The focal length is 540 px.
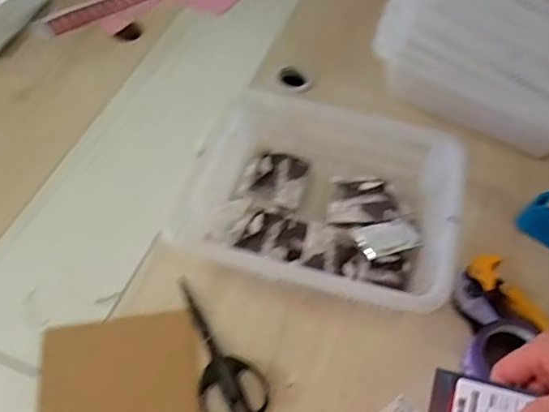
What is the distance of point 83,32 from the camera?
3.295ft

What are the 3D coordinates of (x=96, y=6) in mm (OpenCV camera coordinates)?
(-346, -390, 1067)

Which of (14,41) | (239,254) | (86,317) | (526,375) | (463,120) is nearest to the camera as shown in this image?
(526,375)

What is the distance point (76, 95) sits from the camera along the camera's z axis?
0.936m

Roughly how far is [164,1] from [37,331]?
0.696 meters

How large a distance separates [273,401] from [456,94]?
52.8cm

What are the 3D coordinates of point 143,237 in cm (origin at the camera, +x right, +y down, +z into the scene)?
(-17.8, 4.2, 74.1)

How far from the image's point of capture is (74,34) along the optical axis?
101.3 centimetres

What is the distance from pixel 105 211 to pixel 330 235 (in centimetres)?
30.4

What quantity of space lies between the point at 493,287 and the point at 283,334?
26.5 centimetres

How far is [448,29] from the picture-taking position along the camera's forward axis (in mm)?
755

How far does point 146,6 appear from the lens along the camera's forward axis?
1.077 meters

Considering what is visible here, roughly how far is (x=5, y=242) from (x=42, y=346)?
0.150m

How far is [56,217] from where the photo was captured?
73.0 cm

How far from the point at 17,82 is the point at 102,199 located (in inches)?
14.19

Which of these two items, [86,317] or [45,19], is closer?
[86,317]

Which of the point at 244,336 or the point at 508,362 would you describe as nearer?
the point at 508,362

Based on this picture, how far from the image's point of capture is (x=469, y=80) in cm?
79.7

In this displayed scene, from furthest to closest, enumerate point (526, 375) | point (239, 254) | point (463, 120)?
point (463, 120) > point (239, 254) > point (526, 375)

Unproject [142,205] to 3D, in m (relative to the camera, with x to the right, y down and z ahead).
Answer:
(-0.181, -0.001, 0.746)

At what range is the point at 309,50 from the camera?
102.0 centimetres

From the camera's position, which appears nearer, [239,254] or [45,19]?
[239,254]

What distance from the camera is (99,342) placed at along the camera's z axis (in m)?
0.644
